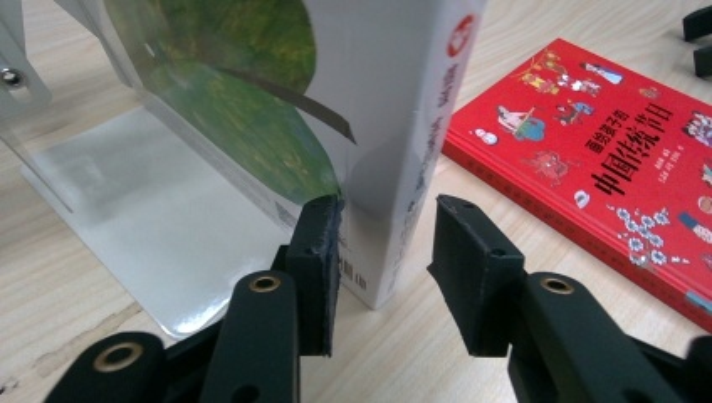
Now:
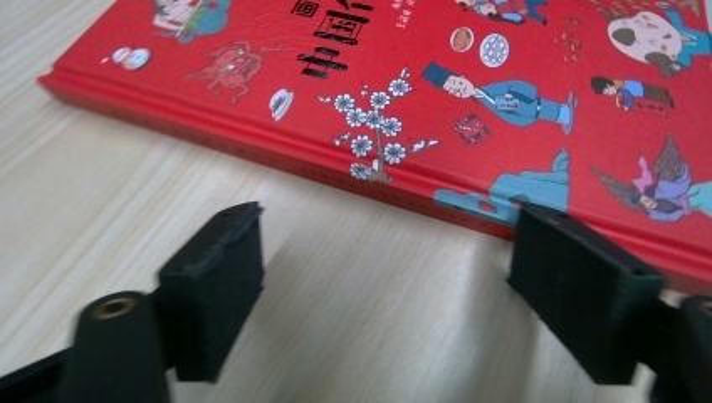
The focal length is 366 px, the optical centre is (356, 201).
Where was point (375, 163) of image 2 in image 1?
[644, 258]
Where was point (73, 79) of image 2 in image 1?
[451, 137]
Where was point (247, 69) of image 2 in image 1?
[559, 170]
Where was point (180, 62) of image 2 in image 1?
[516, 151]
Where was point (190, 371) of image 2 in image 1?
on the gripper
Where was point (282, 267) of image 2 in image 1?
hidden
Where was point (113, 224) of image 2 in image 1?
hidden
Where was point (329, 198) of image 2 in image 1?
[602, 268]
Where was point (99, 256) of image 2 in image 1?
hidden
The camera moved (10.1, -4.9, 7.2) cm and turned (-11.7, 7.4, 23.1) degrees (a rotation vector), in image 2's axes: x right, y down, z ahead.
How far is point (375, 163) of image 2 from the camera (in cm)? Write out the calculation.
Match in image 1: (644, 258)
Lens distortion: small
With the camera's turn undone = (644, 258) rotated by (11.7, -7.4, -23.1) degrees = (565, 83)
Disparity in x = 565 - 375 = 190 px
Pixels from centre = 565 - 356 = 209 px
Depth = (focal length · move right - pixels from centre · move ahead) / disparity = (366 · 10.1 - 209 · 7.2) / 190 = (3696.6 - 1504.8) / 190 = 2191.8 / 190 = 11.5 cm
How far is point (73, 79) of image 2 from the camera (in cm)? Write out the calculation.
Match in image 1: (451, 137)
Lens distortion: small
With the camera's turn undone = (451, 137) rotated by (11.7, -7.4, -23.1) degrees = (358, 35)
Disparity in x = 358 - 73 = 285 px
Pixels from centre = 358 - 356 = 2 px
Depth = (focal length · move right - pixels from centre · move ahead) / disparity = (366 · 10.1 - 2 · 7.2) / 285 = (3696.6 - 14.4) / 285 = 3682.2 / 285 = 12.9 cm
